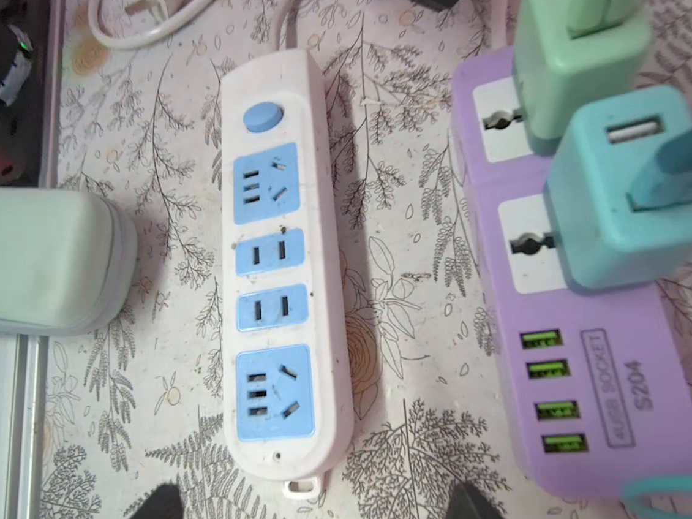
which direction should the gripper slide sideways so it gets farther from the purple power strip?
left
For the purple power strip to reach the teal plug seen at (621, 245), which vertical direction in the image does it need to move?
up
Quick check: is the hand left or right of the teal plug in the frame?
left
